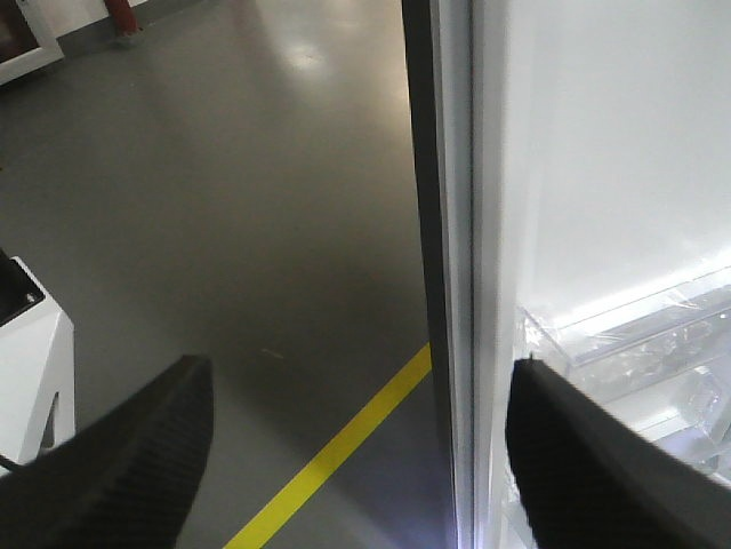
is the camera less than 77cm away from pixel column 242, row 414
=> Nope
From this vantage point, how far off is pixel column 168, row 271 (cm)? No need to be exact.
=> It's roughly 169cm from the lens.
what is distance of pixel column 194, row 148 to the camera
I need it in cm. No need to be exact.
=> It's 219cm away.
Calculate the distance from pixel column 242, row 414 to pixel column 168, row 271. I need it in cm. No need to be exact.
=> 59cm or so.
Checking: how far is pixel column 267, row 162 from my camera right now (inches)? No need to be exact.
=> 80in or so.
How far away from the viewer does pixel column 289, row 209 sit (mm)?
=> 1819mm.
